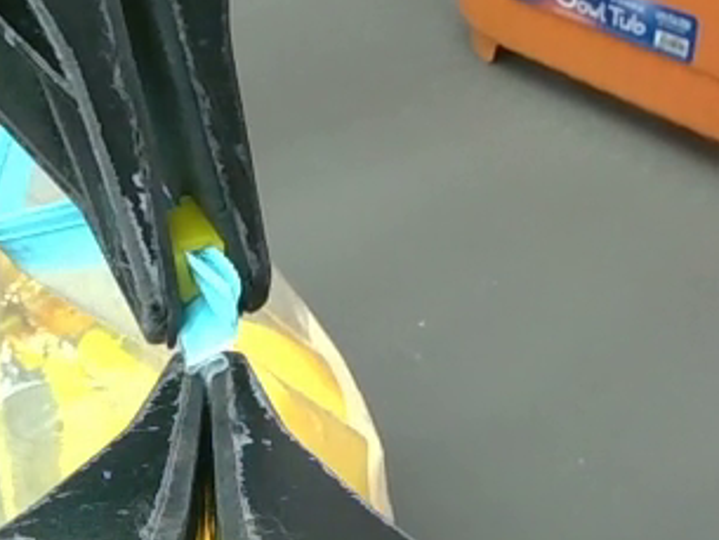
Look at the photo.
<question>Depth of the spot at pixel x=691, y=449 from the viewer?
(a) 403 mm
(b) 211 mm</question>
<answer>(a)</answer>
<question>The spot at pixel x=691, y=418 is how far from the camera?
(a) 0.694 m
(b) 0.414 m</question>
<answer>(b)</answer>
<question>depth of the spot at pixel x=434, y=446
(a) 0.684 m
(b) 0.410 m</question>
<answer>(b)</answer>
